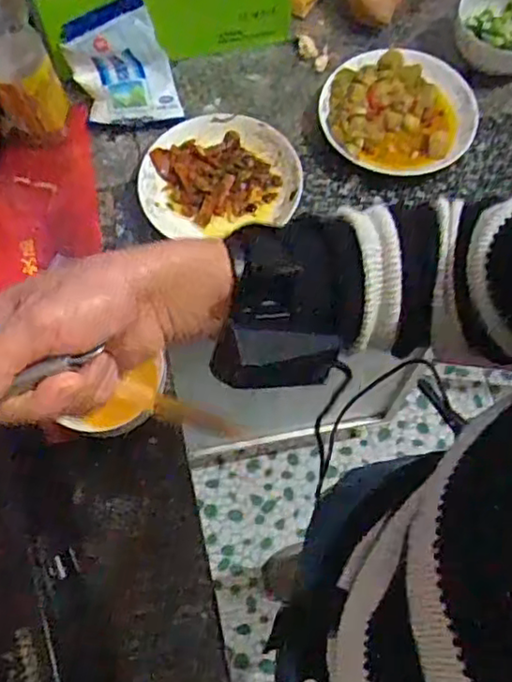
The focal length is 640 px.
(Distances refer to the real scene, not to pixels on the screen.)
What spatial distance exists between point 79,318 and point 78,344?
1.4cm

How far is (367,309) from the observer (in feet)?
1.235

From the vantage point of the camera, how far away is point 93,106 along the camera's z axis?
0.799 metres

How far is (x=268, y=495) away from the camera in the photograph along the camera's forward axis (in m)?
1.400

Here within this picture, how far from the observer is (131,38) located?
78.6cm

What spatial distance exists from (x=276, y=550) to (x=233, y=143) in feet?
2.928

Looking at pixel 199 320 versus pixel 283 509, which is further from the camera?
pixel 283 509

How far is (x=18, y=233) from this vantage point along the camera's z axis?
76.0 centimetres

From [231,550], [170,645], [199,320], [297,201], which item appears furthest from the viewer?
[231,550]

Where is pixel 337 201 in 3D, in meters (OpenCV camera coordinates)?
(0.097, -0.167, 0.773)

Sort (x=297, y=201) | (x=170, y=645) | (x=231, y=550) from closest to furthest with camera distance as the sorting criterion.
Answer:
(x=170, y=645)
(x=297, y=201)
(x=231, y=550)

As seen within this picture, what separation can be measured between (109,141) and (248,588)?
36.95 inches

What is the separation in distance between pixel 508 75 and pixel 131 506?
692 mm

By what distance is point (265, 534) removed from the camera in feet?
4.486

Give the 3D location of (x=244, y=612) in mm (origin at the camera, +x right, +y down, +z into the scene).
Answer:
(-24, 555, 1306)

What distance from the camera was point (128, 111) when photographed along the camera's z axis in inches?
30.95

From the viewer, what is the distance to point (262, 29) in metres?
0.844

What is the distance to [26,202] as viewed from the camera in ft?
2.531

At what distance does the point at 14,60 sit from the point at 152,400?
51.7cm

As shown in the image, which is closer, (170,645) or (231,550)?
(170,645)

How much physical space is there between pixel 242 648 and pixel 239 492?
1.021 feet

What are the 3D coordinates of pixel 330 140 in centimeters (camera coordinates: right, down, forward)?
(8.9, -24.0, 77.4)

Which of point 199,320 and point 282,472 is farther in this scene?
point 282,472
